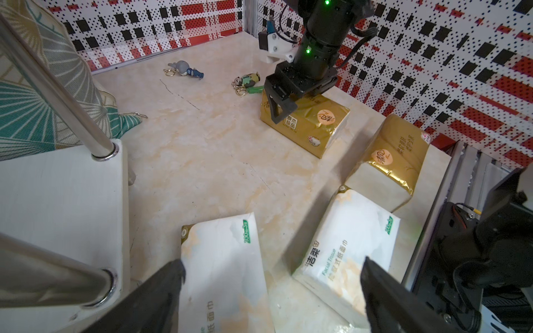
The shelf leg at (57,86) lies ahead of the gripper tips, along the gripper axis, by 12.3 cm.
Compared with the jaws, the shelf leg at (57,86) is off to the left.
